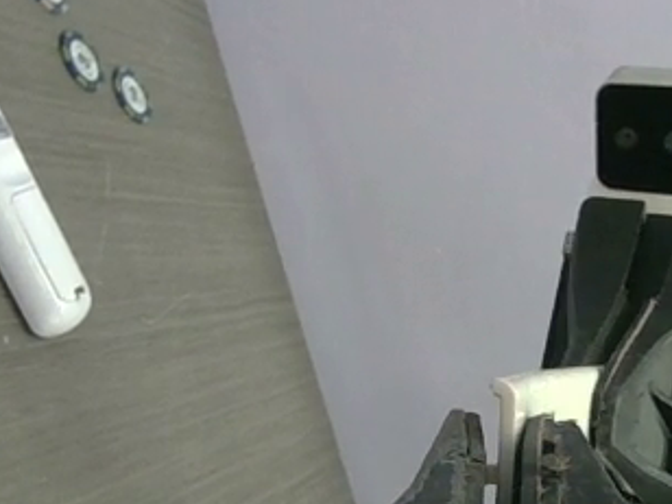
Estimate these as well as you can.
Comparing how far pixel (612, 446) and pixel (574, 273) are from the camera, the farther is pixel (574, 273).
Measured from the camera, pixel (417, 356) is 0.86 m away.
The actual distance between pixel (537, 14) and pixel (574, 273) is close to 0.59 m.
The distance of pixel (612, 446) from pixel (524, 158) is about 0.64 m.
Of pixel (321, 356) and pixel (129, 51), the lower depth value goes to pixel (129, 51).
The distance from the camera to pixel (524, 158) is 0.83 m.
